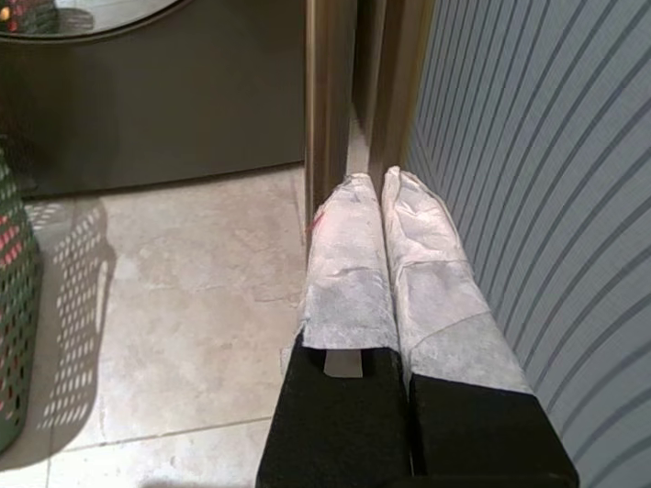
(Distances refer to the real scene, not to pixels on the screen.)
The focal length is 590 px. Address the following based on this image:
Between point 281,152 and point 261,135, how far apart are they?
2.13 inches

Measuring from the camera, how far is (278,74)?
78.5cm

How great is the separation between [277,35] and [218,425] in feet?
1.59

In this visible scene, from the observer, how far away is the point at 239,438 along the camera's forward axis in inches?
28.18

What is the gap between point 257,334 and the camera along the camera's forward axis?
0.79 metres

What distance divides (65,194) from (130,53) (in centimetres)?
30.2

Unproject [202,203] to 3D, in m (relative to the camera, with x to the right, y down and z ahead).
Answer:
(-0.192, -0.064, 0.920)

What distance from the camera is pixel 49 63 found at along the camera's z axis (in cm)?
70.5

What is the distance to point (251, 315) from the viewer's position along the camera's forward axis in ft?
2.66

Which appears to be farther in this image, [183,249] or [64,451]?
[183,249]

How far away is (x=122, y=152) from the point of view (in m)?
0.84

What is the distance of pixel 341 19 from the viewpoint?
261mm

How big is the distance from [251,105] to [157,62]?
0.461 ft

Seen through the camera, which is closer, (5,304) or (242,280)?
(5,304)

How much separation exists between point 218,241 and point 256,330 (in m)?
0.16

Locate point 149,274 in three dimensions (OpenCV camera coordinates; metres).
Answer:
(-0.251, 0.043, 0.843)

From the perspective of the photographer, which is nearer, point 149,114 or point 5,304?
point 5,304

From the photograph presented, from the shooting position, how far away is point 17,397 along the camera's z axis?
0.70m

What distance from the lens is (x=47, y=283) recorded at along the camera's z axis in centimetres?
83.0

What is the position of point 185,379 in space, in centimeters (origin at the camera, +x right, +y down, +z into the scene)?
(-17.8, 17.0, 75.6)

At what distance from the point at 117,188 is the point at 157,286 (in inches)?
7.73
